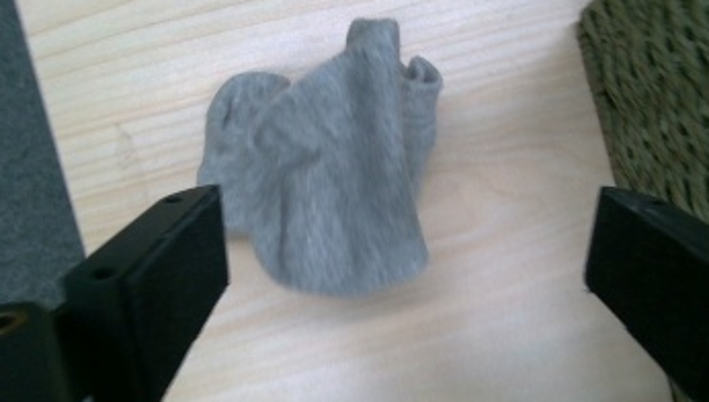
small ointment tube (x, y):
small ointment tube not visible
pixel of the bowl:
not in the image
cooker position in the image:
not in frame
crumpled grey fabric sock pixel:
(328, 185)
